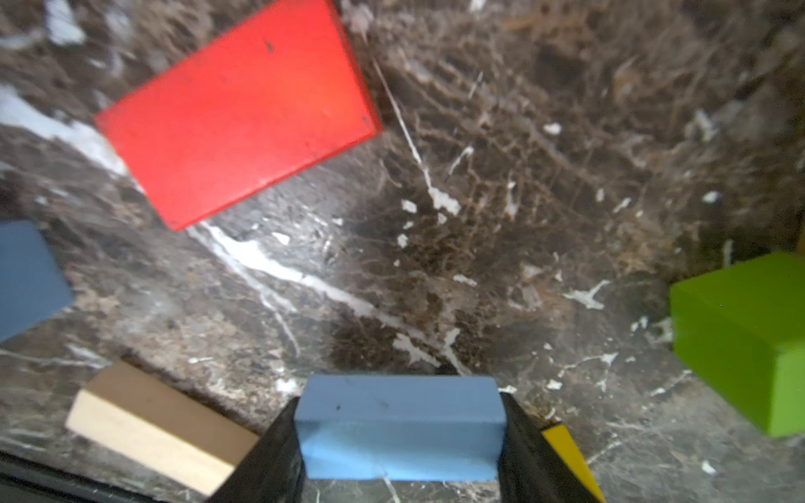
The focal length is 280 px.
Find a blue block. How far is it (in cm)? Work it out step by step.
Pixel: (395, 426)
Endpoints: (295, 426), (505, 429)
Apparent size = sqrt((505 - 295)^2 + (429 - 426)^2) = 210 px
Physical size: about 6.0 cm
Distance = focal length * physical size / apparent size = 280 * 6.0 / 210 = 8.0 cm
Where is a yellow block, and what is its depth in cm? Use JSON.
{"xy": [557, 435], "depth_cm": 11.2}
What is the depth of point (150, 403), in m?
0.108
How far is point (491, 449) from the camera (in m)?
0.083
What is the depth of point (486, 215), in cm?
8.5
